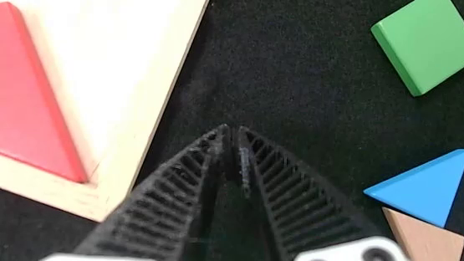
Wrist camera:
Width-wise, the green square comes in at 1.4 in.
The z-distance from the camera to the blue triangle located at 422,191 is 6.1 in.
